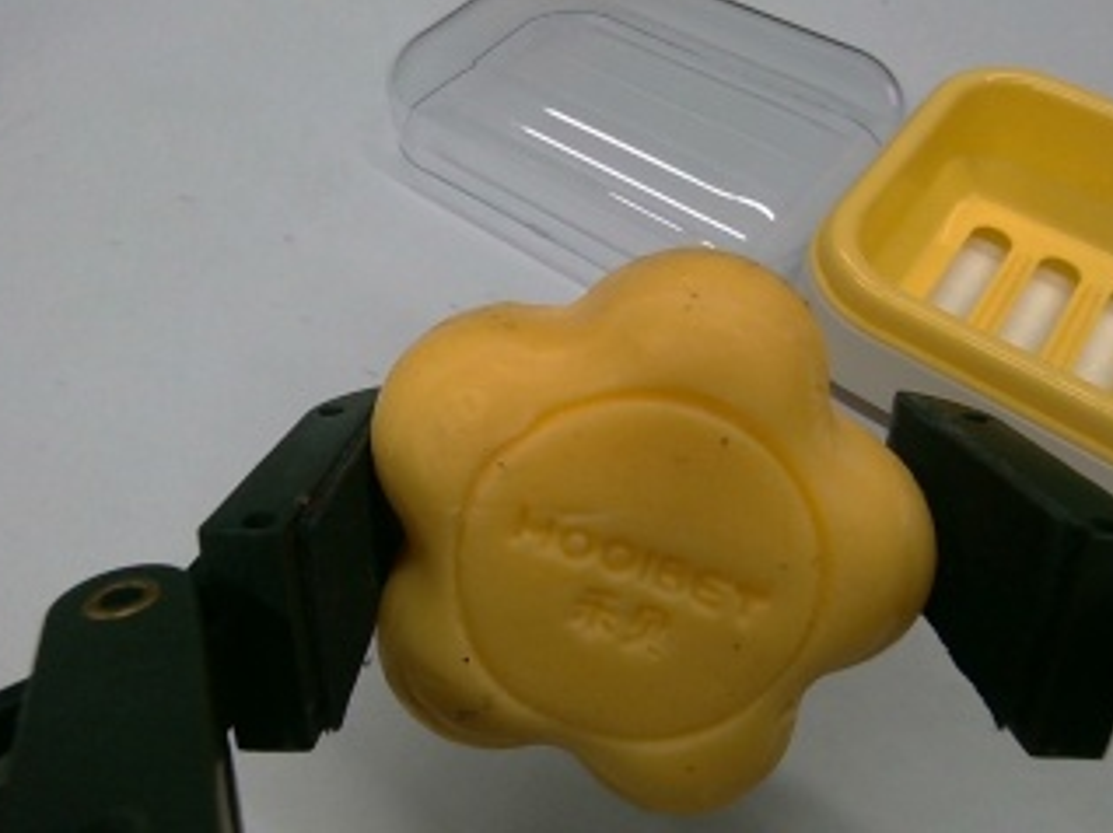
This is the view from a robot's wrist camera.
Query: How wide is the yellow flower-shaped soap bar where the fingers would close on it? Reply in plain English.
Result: It's about 5.4cm across.
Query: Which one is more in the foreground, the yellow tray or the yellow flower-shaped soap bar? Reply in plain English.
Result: The yellow flower-shaped soap bar is closer.
